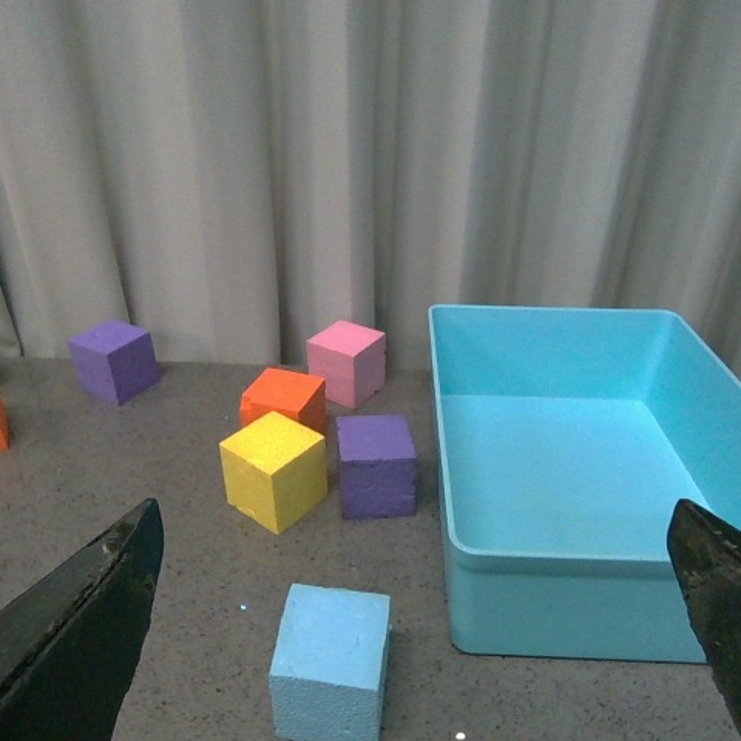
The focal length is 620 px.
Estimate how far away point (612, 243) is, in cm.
64.1
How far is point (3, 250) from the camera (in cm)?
68.1
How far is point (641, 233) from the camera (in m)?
0.670
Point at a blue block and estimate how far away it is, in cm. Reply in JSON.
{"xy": [329, 656], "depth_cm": 32.4}
